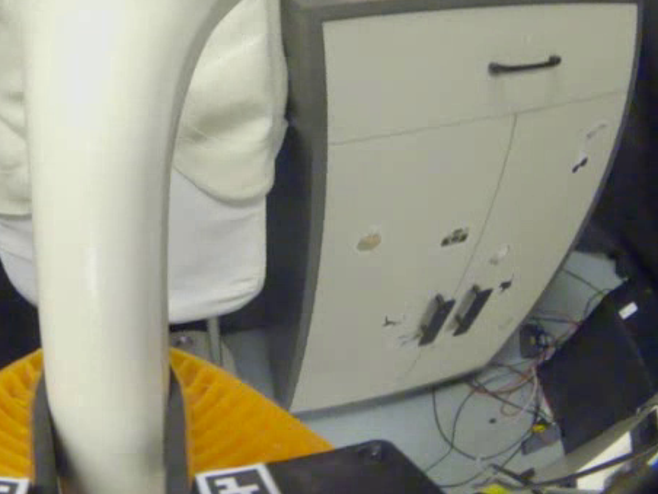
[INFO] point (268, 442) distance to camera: 105 mm
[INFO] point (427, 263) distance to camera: 688 mm
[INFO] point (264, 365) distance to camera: 1073 mm
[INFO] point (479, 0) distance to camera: 404 mm
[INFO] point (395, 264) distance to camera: 668 mm
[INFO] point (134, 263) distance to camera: 106 mm
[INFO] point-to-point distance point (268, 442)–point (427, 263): 604 mm
